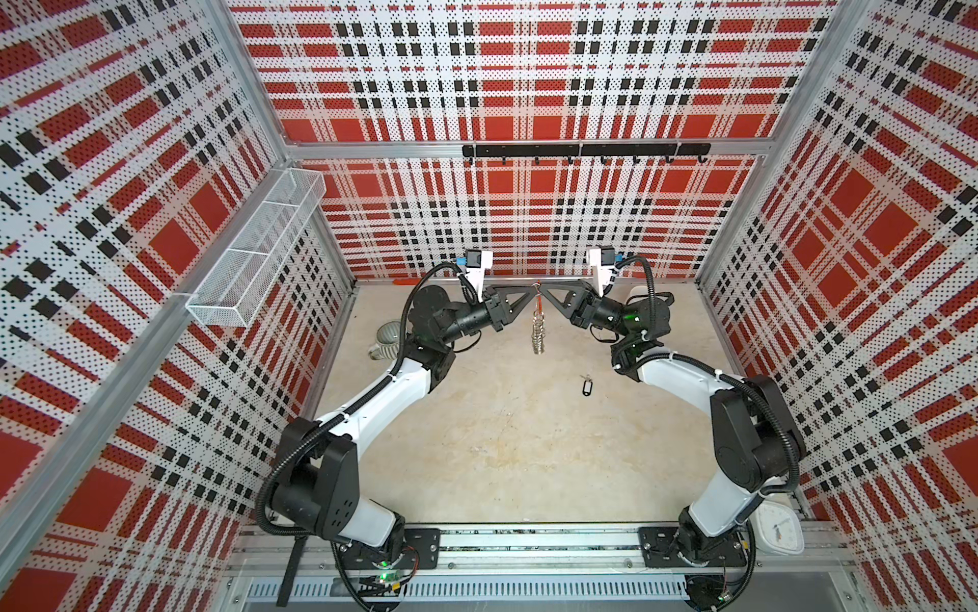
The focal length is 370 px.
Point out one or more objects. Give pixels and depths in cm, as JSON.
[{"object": "white wire mesh basket", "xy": [263, 244], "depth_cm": 79.0}, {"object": "aluminium base rail", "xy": [779, 547], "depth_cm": 72.0}]
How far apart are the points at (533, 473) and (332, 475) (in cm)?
52.2
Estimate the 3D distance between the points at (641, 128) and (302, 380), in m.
1.09
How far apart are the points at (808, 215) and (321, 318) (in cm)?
129.6
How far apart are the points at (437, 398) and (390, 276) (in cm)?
51.4
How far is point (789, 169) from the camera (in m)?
0.90
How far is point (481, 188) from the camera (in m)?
1.04
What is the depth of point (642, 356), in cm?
65.5
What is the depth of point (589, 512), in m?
0.79
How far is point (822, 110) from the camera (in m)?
0.81
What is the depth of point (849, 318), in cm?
73.6
